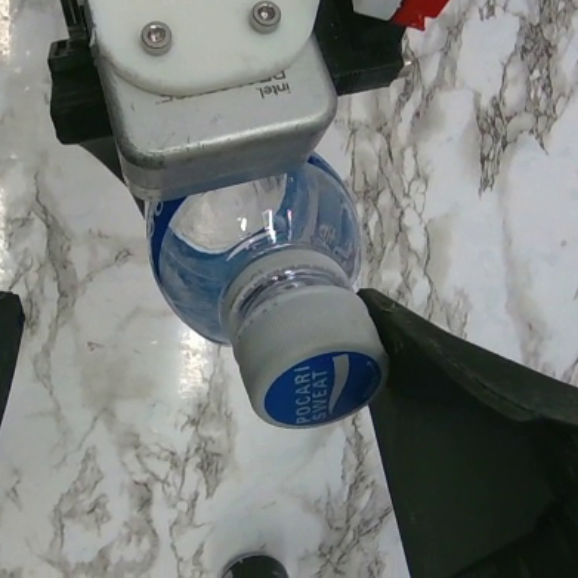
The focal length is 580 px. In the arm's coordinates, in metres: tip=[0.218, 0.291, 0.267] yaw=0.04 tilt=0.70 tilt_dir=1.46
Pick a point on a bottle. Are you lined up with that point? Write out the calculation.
Bottle: at (268, 263)
Spot straight below the gripper: (153, 187)
Error right in the image: about 0.019 m
Error up in the image: about 0.012 m, after correcting for the viewing angle (in raw pixels, the point is below the landing spot)
Image right, in the arm's axes = (cos(yaw), sin(yaw)) = (cos(0.04), sin(0.04)) = (0.999, 0.040)
Image up, in the arm's axes = (-sin(yaw), cos(yaw)) = (-0.040, 0.999)
Move = error right * image right + error up * image up = 0.019 * (0.999, 0.040) + 0.012 * (-0.040, 0.999) = (0.019, 0.013) m
Goal = tip + move = (0.218, 0.291) + (0.019, 0.013) = (0.237, 0.304) m
Length of the move = sqrt(0.019^2 + 0.013^2) = 0.023 m
Lined up (within 0.02 m)? 0.023 >= 0.02, so no
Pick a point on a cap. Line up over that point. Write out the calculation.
Cap: at (311, 355)
Spot straight below the gripper: (153, 187)
Error right in the image: about 0.022 m
Error up in the image: about 0.000 m
Image right, in the arm's axes = (cos(yaw), sin(yaw)) = (cos(0.04), sin(0.04)) = (0.999, 0.040)
Image up, in the arm's axes = (-sin(yaw), cos(yaw)) = (-0.040, 0.999)
Move = error right * image right + error up * image up = 0.022 * (0.999, 0.040) + 0.000 * (-0.040, 0.999) = (0.022, 0.001) m
Goal = tip + move = (0.218, 0.291) + (0.022, 0.001) = (0.240, 0.292) m
Length of the move = sqrt(0.022^2 + 0.001^2) = 0.022 m
Lined up before moving (within 0.02 m)? 0.022 >= 0.02, so no
